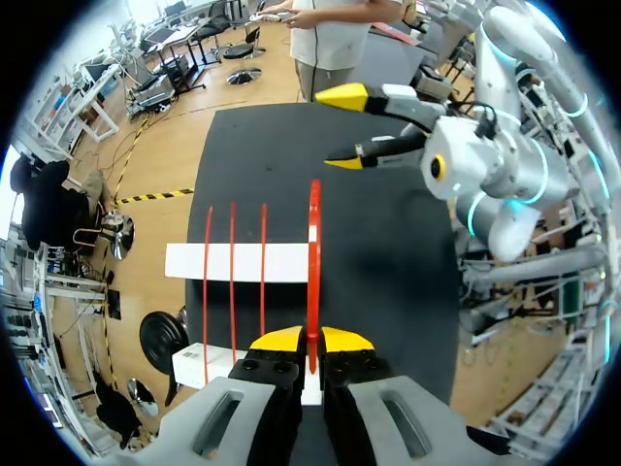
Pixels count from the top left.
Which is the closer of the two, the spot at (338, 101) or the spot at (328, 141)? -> the spot at (338, 101)
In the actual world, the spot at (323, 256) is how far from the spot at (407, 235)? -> 21.2 centimeters
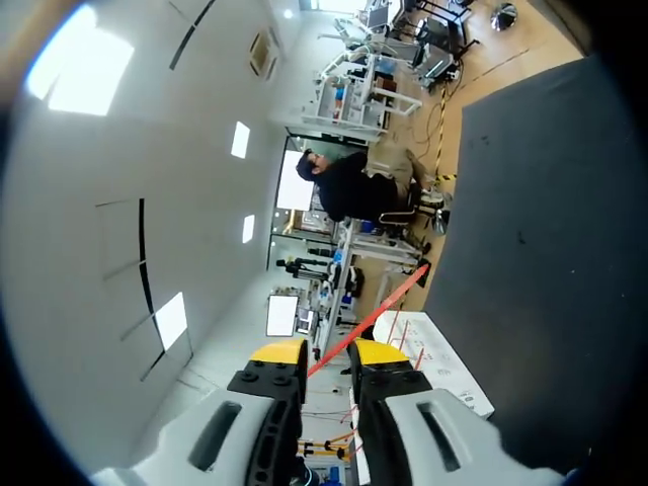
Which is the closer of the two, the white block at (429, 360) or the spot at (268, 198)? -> the white block at (429, 360)
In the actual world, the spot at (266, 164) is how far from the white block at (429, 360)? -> 520.0 centimeters
